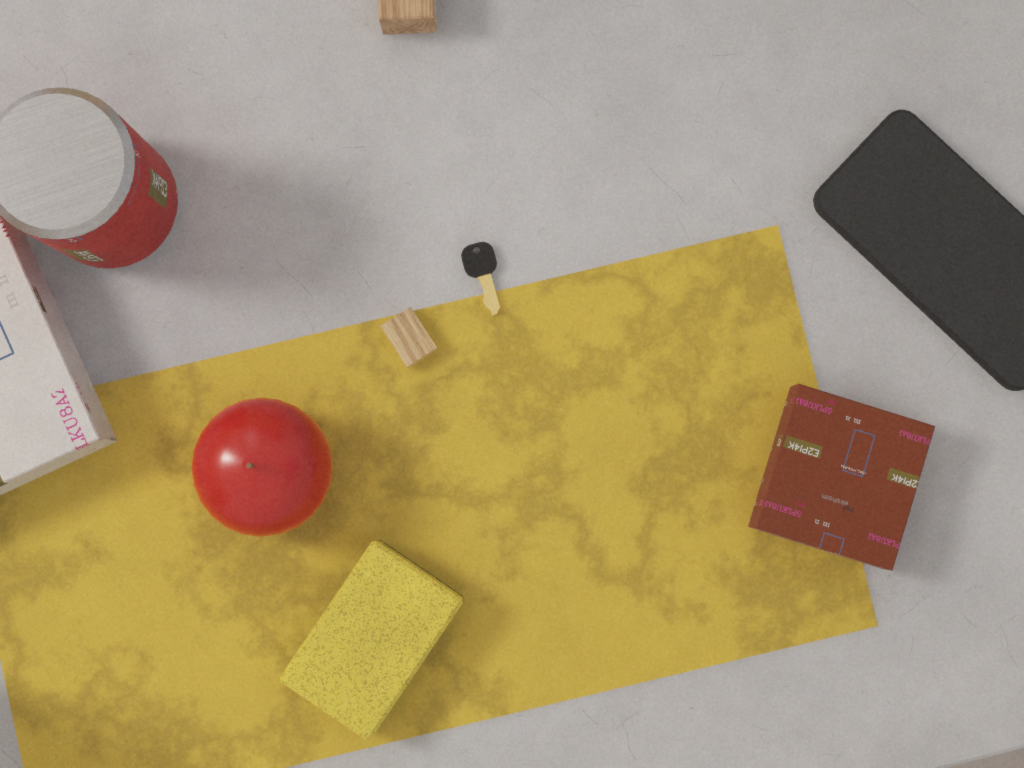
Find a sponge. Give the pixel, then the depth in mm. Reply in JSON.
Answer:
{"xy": [372, 639], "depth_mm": 846}

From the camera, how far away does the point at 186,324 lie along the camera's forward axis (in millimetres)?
885

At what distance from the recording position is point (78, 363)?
0.871 m

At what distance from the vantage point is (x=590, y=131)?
0.892m

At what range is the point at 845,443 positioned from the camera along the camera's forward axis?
0.852 m

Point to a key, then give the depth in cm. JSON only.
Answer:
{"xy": [482, 271], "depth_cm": 88.3}

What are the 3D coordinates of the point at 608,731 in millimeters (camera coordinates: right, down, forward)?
(52, 186, 870)

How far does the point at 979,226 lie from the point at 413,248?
307mm

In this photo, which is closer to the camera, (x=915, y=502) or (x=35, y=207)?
(x=35, y=207)

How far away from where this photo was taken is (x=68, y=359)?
0.853 meters

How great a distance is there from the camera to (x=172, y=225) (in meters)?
0.883

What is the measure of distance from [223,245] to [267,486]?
15.1 centimetres

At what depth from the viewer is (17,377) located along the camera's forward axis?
84.2 centimetres

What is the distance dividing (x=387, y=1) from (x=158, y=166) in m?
0.150

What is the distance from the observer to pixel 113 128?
2.563ft

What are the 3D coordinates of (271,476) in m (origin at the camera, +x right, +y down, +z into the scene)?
(-0.120, 0.046, 0.813)

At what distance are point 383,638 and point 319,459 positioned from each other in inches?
3.94

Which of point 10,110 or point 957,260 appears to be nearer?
point 10,110
